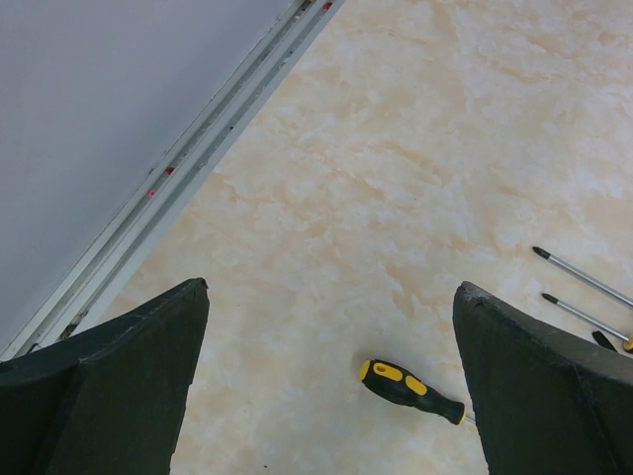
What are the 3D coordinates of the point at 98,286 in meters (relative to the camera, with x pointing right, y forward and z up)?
(-0.202, 0.398, -0.045)

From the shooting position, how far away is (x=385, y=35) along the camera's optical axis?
44.7 centimetres

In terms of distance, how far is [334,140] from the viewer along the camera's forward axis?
16.09 inches

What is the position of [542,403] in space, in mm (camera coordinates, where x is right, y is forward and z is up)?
(46, 86, -34)

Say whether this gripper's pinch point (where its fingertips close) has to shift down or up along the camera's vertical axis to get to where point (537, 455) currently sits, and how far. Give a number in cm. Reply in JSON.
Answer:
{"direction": "down", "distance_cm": 2.7}

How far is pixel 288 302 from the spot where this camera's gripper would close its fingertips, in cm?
21.7

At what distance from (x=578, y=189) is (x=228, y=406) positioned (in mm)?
362

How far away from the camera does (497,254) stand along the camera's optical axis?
0.370 meters

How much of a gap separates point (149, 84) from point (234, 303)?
212 mm

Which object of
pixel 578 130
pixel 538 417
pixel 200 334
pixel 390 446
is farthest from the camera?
pixel 578 130

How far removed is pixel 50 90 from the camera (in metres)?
0.306

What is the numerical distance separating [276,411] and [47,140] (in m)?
0.271

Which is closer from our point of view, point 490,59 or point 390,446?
point 390,446

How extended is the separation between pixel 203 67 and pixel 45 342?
0.989ft

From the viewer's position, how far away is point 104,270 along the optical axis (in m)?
0.404

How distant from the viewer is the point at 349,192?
1.284 feet

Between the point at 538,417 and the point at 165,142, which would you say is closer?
the point at 538,417

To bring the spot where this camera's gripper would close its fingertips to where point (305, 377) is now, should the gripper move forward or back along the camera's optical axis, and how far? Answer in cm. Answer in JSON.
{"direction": "forward", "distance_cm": 19.3}

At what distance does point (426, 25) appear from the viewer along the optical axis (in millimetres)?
450

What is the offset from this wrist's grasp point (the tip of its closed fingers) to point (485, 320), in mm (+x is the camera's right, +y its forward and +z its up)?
(43, -32, -4)

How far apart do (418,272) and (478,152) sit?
13.3 cm

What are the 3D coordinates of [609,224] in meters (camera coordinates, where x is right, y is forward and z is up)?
(0.265, 0.377, 0.012)

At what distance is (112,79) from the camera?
0.349 meters

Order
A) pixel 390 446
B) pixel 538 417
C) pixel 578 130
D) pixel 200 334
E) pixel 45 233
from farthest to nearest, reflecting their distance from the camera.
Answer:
pixel 578 130 > pixel 45 233 > pixel 390 446 > pixel 200 334 > pixel 538 417

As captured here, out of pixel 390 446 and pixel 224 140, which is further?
pixel 224 140

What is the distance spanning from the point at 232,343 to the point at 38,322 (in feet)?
0.647

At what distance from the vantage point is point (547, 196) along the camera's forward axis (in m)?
0.386
